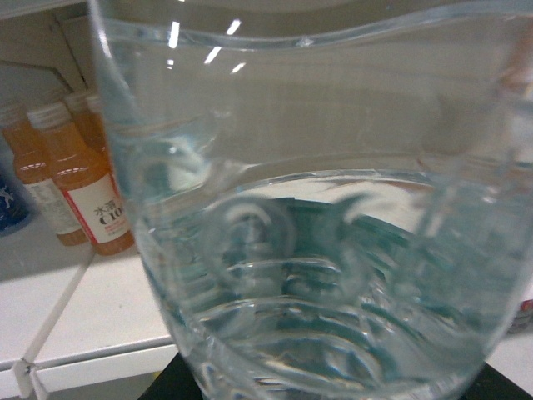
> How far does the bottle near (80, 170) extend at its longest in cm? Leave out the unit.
19.3
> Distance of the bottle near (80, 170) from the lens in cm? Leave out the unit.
38.8
